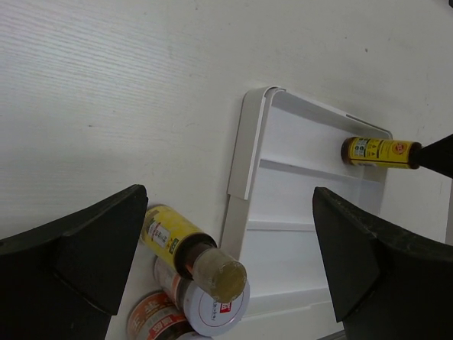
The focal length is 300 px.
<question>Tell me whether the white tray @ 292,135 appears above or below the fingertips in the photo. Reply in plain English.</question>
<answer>In the photo, the white tray @ 292,135 is above the fingertips.</answer>
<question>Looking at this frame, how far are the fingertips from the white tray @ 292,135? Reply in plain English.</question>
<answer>The gap is 27.4 centimeters.</answer>
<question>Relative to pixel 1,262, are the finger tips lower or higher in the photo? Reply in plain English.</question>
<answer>In the photo, the finger tips appear higher than pixel 1,262.</answer>
